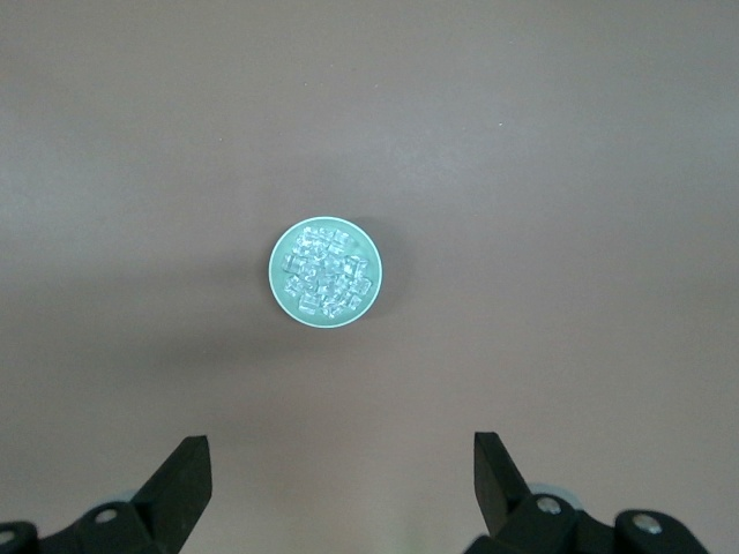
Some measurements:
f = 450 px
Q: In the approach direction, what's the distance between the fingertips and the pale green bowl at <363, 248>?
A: 403mm more.
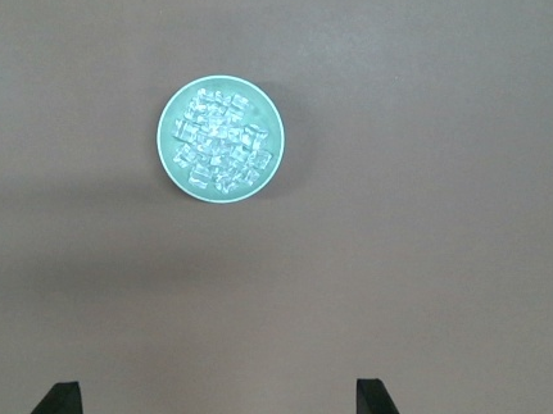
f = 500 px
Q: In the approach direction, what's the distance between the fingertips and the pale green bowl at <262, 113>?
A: 402mm more.
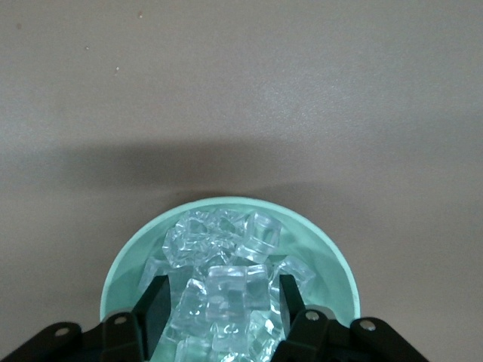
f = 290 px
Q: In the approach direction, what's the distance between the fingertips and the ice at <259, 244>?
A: 18mm more.
